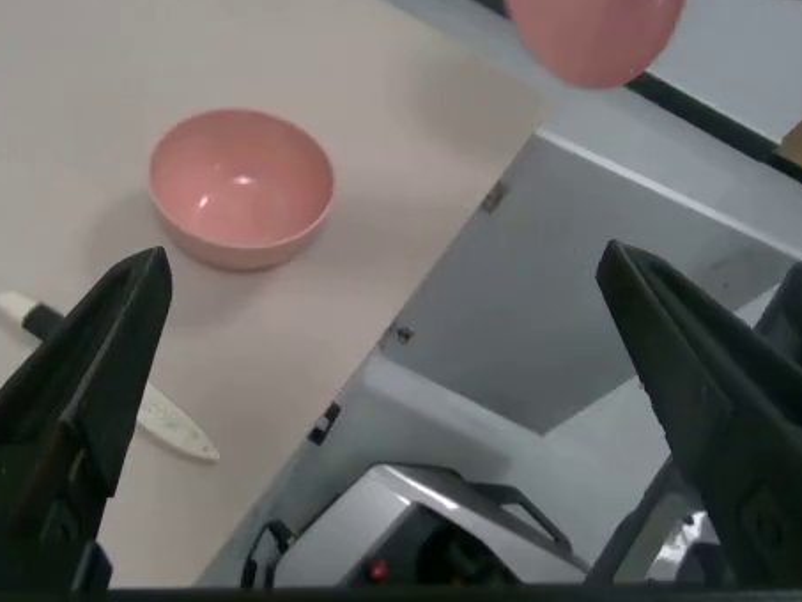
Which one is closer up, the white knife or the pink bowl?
The white knife
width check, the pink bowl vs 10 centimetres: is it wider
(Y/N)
Y
